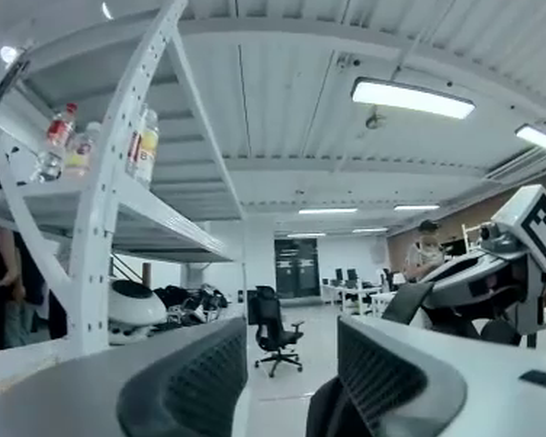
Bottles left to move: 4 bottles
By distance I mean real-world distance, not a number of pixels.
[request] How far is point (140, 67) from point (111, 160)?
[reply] Straight line: 7.4 in.
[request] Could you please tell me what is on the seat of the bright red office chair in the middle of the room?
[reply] The chair is black, not red.
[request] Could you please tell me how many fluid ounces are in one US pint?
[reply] There are 16 US fluid ounces in one US pint.
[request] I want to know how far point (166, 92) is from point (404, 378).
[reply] Looks like 32.6 in.
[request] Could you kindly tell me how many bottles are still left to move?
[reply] There are 4 bottles left to move.
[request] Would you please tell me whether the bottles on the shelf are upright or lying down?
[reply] They are upright.
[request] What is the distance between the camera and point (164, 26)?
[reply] It's about 14.3 in away.
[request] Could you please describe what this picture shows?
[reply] It shows a wide-angle view of a large indoor workspace from behind two dark gripper fingers, with metal shelving holding bottles on the left, a wheeled chair in the middle and robotic-looking equipment on the right.
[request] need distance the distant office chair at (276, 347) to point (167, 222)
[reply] approx 102.5 in
